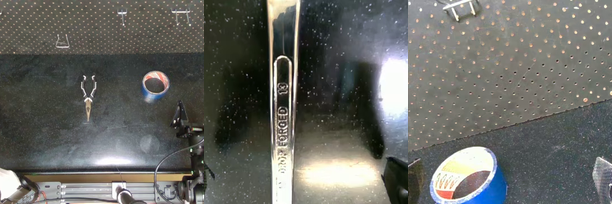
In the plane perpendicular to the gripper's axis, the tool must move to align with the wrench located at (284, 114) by 4 mm to the left and 29 mm up.
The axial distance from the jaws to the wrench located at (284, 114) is 10 mm.
